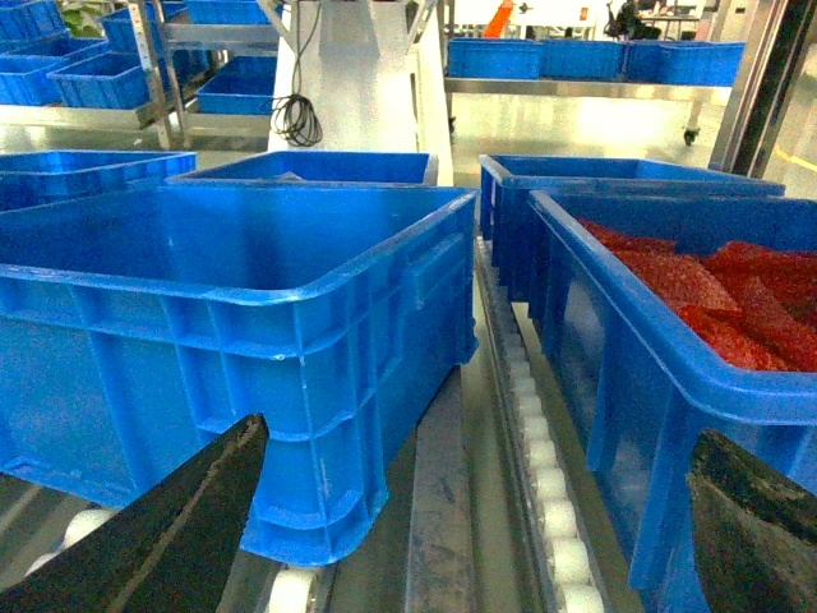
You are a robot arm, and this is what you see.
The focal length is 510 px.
The distance separating the blue crate at pixel (664, 332) from the fingertips is 6.7 inches.
In the pointing direction, the distance still to close between the jaws and the box at pixel (231, 332) is 4.9 inches.
The side offset from the fingertips to the box at pixel (231, 332) works out to 3.8 inches to the left.
